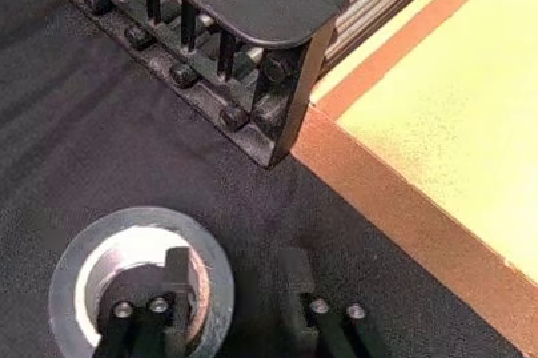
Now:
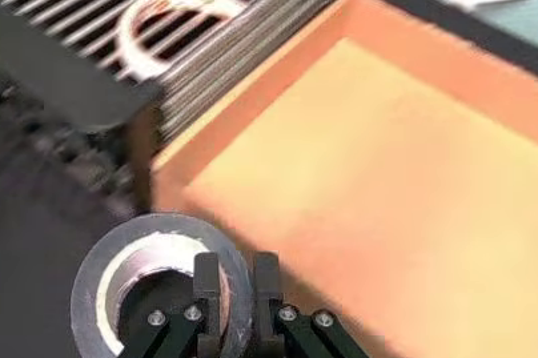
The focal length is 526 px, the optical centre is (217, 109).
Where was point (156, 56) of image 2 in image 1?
out of view
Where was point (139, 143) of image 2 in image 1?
[311, 65]
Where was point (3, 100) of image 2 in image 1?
[111, 10]
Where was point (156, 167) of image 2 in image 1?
[312, 100]
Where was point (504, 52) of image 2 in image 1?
out of view
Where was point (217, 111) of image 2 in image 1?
[383, 38]
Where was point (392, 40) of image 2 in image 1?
out of view
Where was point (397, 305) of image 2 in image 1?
out of view
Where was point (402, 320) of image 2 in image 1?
out of view
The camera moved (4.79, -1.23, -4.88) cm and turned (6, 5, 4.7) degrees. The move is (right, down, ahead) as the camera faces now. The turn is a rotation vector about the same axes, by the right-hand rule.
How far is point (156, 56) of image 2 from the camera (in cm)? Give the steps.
In image 1: out of view, so can't triangulate
Depth by eye ~ 34.7 cm
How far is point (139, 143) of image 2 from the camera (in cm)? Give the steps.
In image 1: (311, 65)
Lens distortion: small
Corrected for the turn = (311, 65) rotated by (-6, -5, -4.7) degrees = (262, 115)
Parallax in x = 262 - 139 = 123 px
Pixels from centre = 262 - 217 = 45 px
Depth = (focal length * move right - pixels from centre * move ahead) / parallax = (526 * 4.79 - 45 * (-4.88)) / 123 = (2519.54 - (-219.6)) / 123 = 2739.14 / 123 = 22.3 cm
